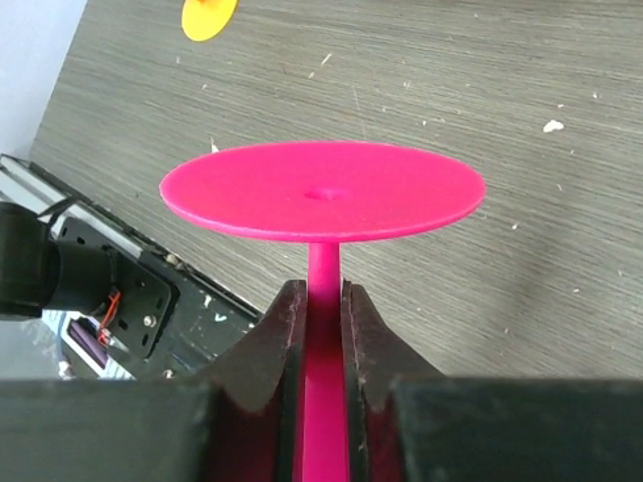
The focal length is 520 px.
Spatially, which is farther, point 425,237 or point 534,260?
point 425,237

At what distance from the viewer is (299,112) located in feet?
1.35

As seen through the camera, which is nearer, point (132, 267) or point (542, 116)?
point (542, 116)

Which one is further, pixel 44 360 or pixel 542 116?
pixel 44 360

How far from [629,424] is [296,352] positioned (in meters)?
0.07

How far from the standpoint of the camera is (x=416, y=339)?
12.79 inches

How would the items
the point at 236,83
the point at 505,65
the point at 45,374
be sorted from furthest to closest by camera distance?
the point at 45,374
the point at 236,83
the point at 505,65

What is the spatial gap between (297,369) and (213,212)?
0.04m

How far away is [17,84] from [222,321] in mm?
480

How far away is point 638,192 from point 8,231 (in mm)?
422

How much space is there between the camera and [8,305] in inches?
15.39

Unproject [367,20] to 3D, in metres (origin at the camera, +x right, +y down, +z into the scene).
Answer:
(0.035, -0.168, 0.388)

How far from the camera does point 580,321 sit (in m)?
0.27

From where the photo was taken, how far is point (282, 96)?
423 millimetres

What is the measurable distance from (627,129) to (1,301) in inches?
16.92

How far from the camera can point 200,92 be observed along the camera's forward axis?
48.2 cm

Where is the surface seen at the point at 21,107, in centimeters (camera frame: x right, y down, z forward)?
(-39.4, -17.7, 67.9)

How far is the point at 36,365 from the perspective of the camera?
55.2 cm

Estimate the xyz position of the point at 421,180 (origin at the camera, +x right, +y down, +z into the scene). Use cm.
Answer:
(2.5, -1.5, 12.8)

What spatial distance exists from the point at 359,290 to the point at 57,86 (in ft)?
2.09

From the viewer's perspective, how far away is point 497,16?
1.080 feet

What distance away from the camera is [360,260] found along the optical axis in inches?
14.03

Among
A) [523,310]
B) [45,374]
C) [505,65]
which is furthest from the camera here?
[45,374]
